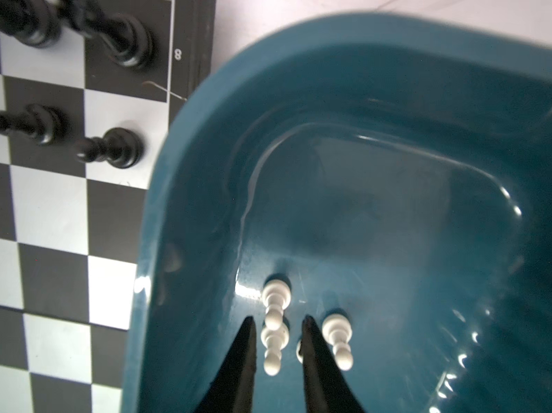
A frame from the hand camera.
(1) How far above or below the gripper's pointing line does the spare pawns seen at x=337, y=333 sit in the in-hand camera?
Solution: 2.7 centimeters down.
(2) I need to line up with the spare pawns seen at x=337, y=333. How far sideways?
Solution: For the spare pawns seen at x=337, y=333: 3.3 centimeters to the right.
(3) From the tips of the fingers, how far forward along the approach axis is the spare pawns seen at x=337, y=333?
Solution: That'd be 1.7 centimeters.
